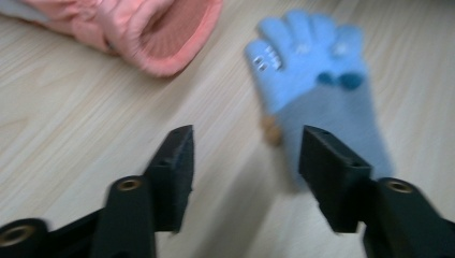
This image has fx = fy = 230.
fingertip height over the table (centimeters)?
2.1 cm.
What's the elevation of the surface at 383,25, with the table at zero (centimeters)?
0.0 cm.
